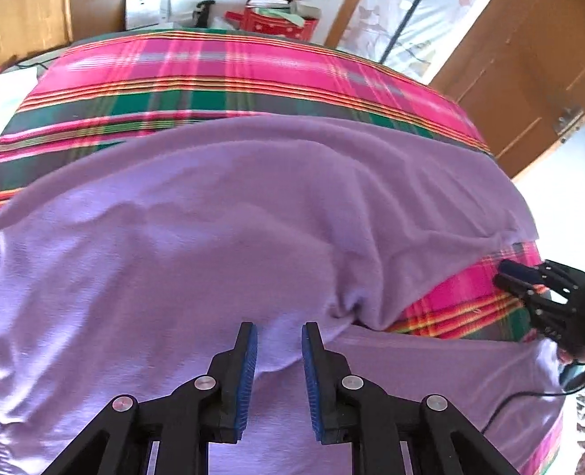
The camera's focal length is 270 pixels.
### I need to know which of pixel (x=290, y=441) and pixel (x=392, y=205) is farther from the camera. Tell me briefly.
Pixel (x=392, y=205) is further.

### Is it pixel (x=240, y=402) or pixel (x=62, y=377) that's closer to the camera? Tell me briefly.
Pixel (x=240, y=402) sits closer.

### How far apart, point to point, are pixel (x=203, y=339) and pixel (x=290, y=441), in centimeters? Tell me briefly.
They're about 7.7 cm apart.

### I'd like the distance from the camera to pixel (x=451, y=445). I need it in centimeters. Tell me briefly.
Roughly 4.5 cm from the viewpoint.

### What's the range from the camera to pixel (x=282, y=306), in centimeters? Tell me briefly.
The depth is 15.6 cm.

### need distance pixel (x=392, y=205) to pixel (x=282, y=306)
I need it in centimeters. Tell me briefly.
Looks like 13.5 cm.

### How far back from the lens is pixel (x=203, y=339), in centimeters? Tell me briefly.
About 13.5 cm from the camera.

